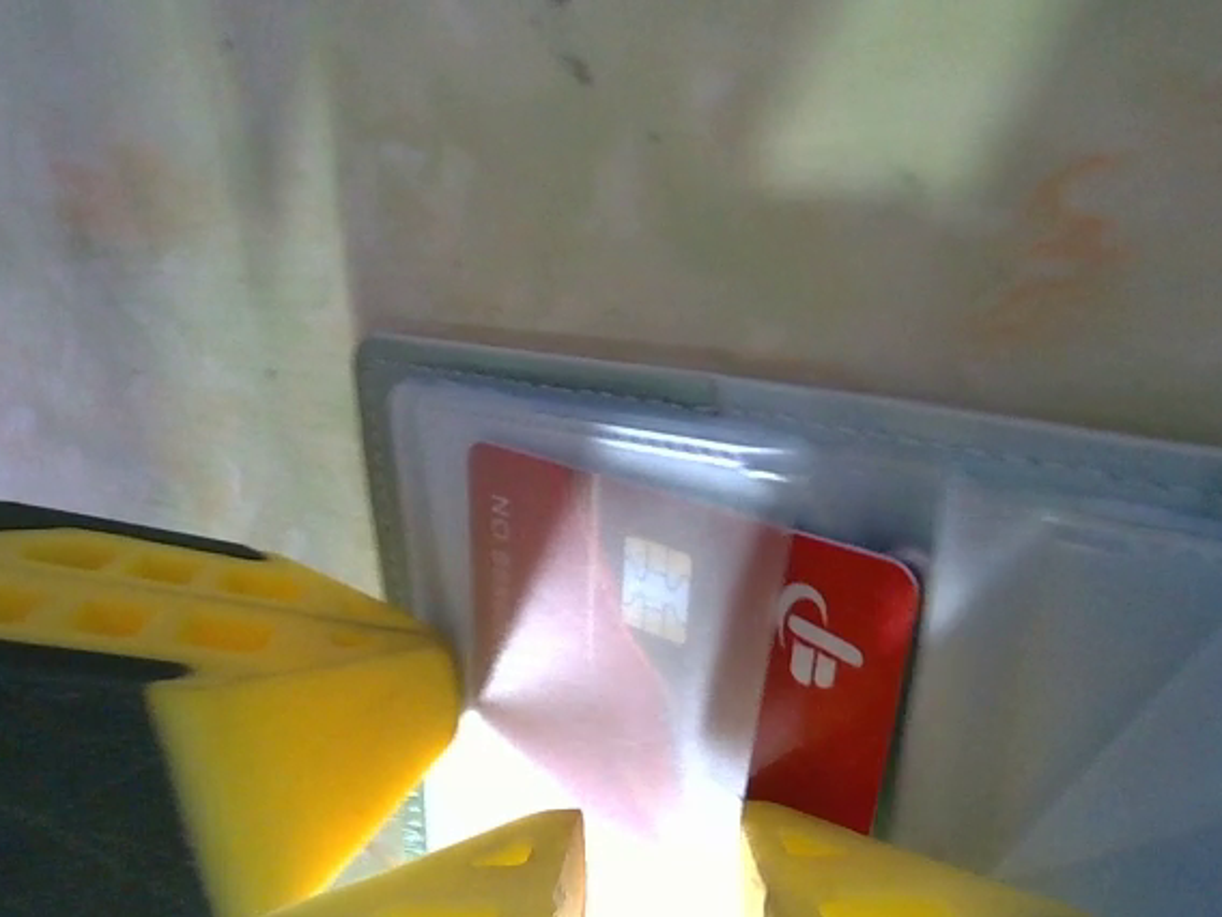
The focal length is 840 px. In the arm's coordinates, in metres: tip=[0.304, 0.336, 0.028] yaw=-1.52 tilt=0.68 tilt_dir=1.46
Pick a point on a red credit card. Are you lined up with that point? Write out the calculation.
Red credit card: pixel (831, 722)
Going straight down, the gripper lands at: (690, 817)
Gap right in the picture ≈ 0.017 m
Gap up in the picture ≈ 0.019 m
Picture right, in the arm's axes = (cos(yaw), sin(yaw)) = (cos(-1.52), sin(-1.52)) = (0.051, -0.999)
Picture up, in the arm's axes = (-sin(yaw), cos(yaw)) = (0.999, 0.051)
Move = gap right × picture right + gap up × picture up = 0.017 × (0.051, -0.999) + 0.019 × (0.999, 0.051) = (0.020, -0.016) m
Goal = tip + move = (0.304, 0.336) + (0.020, -0.016) = (0.324, 0.320) m
Distance to move = √(0.020² + (-0.016)²) = 0.026 m
Lined up (within 0.02 m)? 0.026 ≥ 0.02, so no
